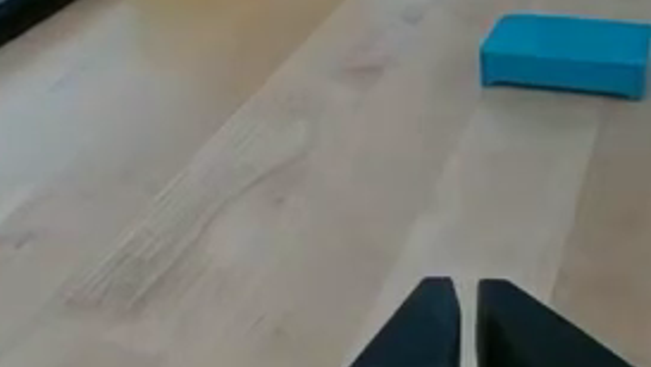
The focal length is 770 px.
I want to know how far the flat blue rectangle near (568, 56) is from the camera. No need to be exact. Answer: About 28 cm.
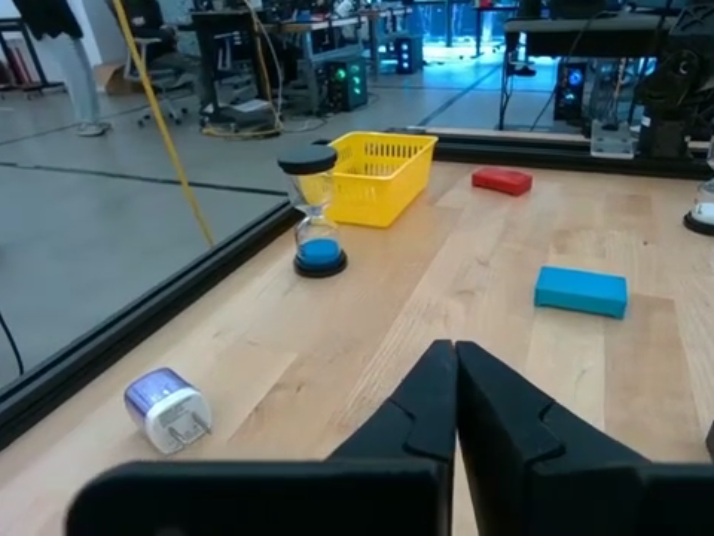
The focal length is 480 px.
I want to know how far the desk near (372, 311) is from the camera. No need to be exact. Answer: About 36 cm.
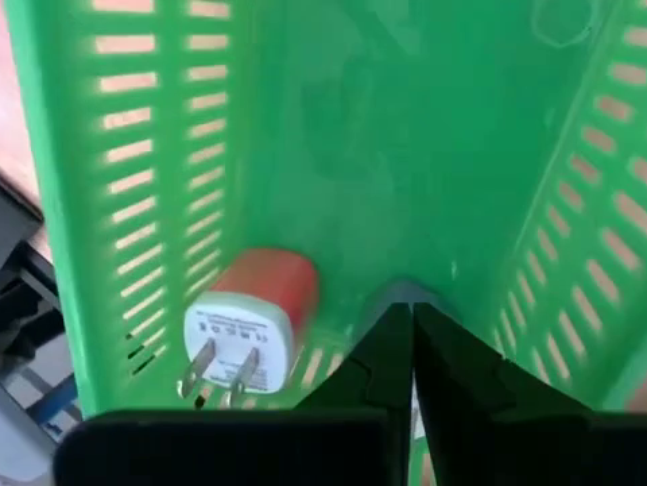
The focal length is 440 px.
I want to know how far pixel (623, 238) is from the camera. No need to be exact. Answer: About 8 cm.
